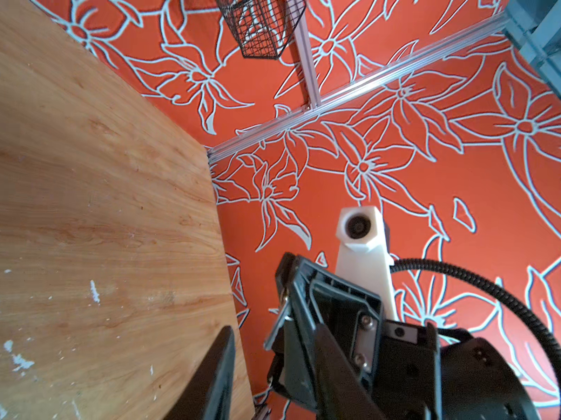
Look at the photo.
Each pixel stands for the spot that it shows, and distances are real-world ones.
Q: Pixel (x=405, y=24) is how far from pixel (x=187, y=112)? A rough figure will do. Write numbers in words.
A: six hundred seventeen millimetres
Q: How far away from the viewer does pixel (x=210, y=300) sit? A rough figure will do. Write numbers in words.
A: five hundred forty-three millimetres
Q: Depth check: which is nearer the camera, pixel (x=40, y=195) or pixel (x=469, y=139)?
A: pixel (x=40, y=195)
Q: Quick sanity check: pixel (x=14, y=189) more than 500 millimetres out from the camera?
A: no
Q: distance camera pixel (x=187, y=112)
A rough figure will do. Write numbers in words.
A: six hundred fifty-three millimetres
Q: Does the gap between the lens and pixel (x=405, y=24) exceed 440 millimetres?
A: yes
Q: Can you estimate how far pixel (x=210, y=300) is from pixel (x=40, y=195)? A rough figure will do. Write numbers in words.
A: three hundred sixty-five millimetres
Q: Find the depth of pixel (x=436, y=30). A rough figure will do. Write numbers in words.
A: six hundred fifty millimetres
